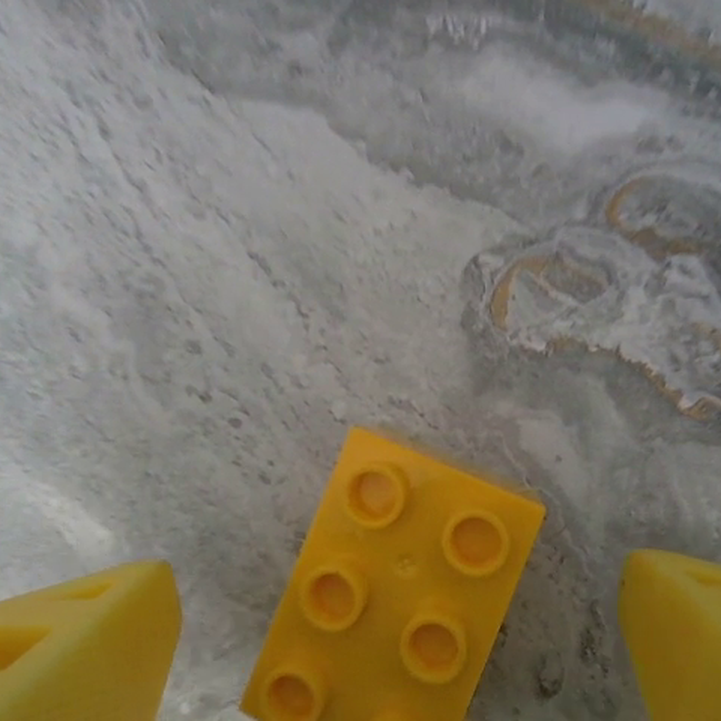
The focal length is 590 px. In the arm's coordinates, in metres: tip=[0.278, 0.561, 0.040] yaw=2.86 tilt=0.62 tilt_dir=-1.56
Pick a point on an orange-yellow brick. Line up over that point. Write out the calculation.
Orange-yellow brick: pixel (404, 577)
Where the gripper would land: (397, 583)
Gap right in the picture ≈ 0.002 m
Gap up in the picture ≈ 0.003 m
Picture right, in the arm's axes = (cos(yaw), sin(yaw)) = (cos(2.86), sin(2.86)) = (-0.961, 0.278)
Picture up, in the arm's axes = (-sin(yaw), cos(yaw)) = (-0.278, -0.961)
Move = gap right × picture right + gap up × picture up = 0.002 × (-0.961, 0.278) + 0.003 × (-0.278, -0.961) = (-0.003, -0.002) m
Goal = tip + move = (0.278, 0.561) + (-0.003, -0.002) = (0.275, 0.559) m
Distance to move = √((-0.003)² + (-0.002)²) = 0.004 m
Lined up already (within 0.02 m)? 0.004 < 0.02, so yes
